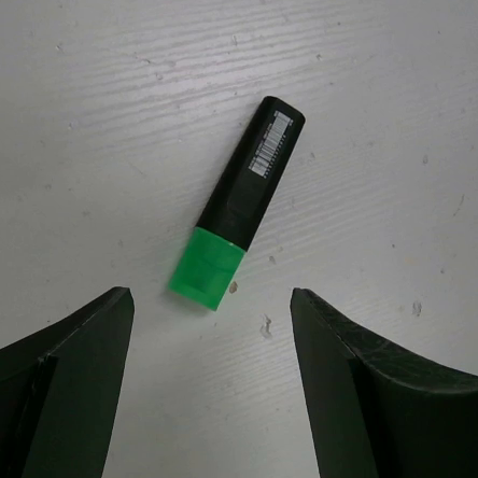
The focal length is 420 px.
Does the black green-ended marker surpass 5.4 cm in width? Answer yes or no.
No.
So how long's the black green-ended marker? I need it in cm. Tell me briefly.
Best guess, 10.3 cm.
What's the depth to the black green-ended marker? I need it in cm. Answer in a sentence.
It's roughly 19.5 cm from the lens.
